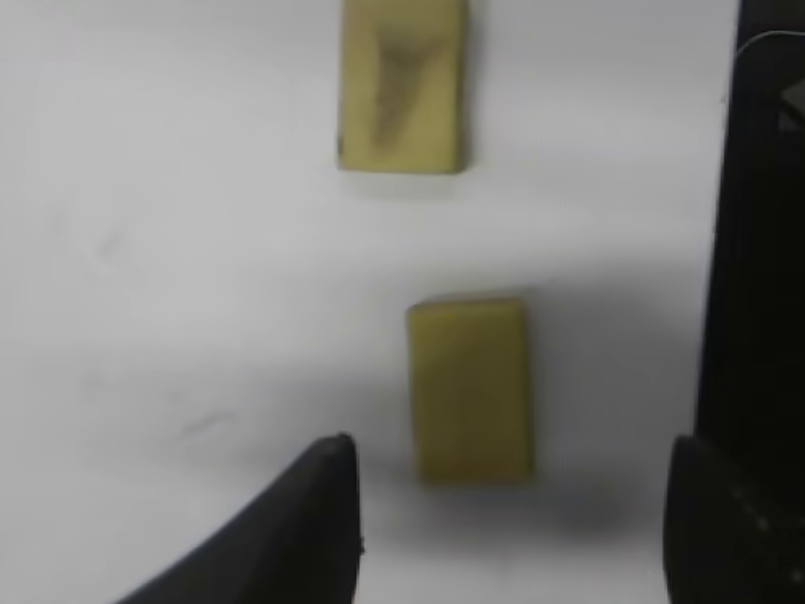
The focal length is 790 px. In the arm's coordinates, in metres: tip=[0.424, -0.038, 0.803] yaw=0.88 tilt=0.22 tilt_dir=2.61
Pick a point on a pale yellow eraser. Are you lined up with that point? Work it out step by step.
Pale yellow eraser: at (404, 34)
Spot straight below the gripper: (510, 427)
Gap right in the picture ≈ -0.019 m
Gap up in the picture ≈ 0.071 m
Picture right, in the arm's axes = (cos(yaw), sin(yaw)) = (cos(0.88), sin(0.88)) = (0.637, 0.771)
Picture up, in the arm's axes = (-sin(yaw), cos(yaw)) = (-0.771, 0.637)
Move = gap right × picture right + gap up × picture up = -0.019 × (0.637, 0.771) + 0.071 × (-0.771, 0.637) = (-0.067, 0.031) m
New position = tip + move = (0.424, -0.038) + (-0.067, 0.031) = (0.357, -0.007) m
Distance to move = √((-0.067)² + 0.031²) = 0.074 m
Lined up (within 0.02 m)? 0.074 ≥ 0.02, so no
